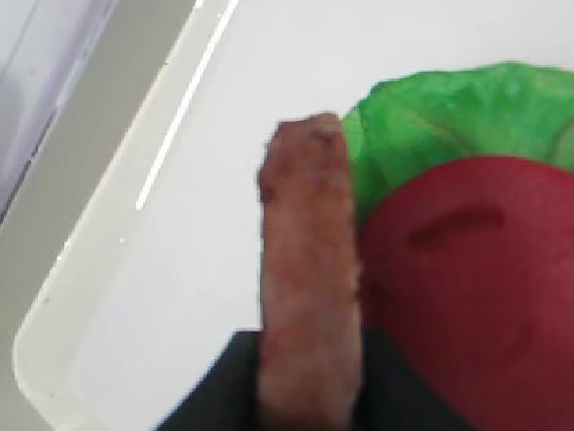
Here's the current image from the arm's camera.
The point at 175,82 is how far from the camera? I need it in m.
~0.22 m

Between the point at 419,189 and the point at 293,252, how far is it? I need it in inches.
~3 in

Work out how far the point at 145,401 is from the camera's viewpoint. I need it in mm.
~231 mm

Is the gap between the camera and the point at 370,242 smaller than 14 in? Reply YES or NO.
YES

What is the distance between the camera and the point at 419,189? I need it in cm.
~16 cm

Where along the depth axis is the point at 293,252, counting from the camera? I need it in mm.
~93 mm

